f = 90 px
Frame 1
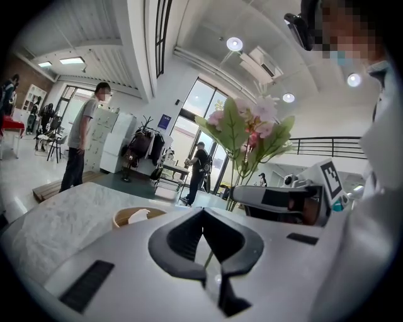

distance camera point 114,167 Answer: Around 2.0 meters
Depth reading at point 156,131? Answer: Around 2.7 meters
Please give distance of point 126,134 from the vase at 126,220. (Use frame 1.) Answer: Around 2.8 meters
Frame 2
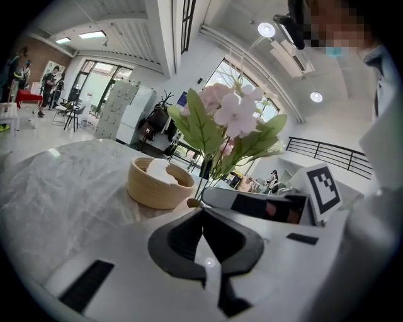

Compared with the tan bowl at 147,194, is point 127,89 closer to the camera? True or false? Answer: False
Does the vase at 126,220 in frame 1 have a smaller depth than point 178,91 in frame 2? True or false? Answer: True
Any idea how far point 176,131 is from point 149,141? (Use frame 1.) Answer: Around 1.3 meters
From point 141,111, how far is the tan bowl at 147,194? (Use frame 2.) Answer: Around 2.8 meters
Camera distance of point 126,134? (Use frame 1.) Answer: Around 2.2 meters
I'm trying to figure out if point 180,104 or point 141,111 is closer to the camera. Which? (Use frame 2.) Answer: Point 141,111
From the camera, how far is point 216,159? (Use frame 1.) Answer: Around 4.0 meters
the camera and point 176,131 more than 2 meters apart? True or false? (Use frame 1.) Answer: True
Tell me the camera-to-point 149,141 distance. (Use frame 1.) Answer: Around 2.2 meters
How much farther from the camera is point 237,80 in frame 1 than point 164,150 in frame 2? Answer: 0.5 meters
